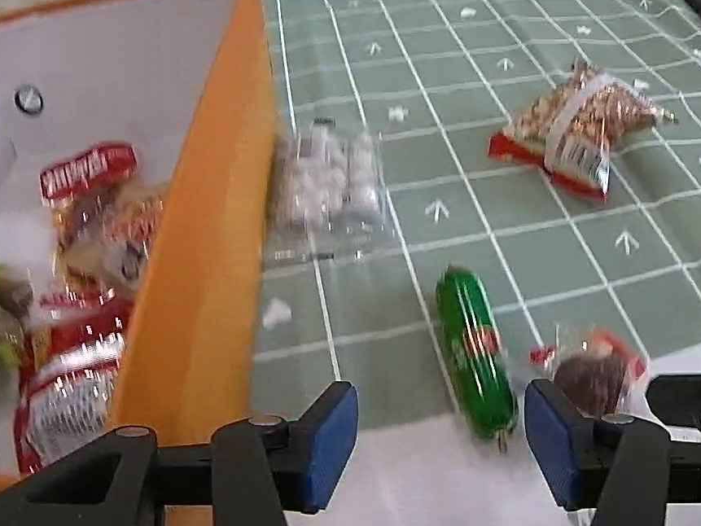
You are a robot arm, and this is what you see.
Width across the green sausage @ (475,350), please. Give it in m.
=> 0.024 m
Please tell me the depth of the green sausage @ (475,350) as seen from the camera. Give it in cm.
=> 24.8 cm
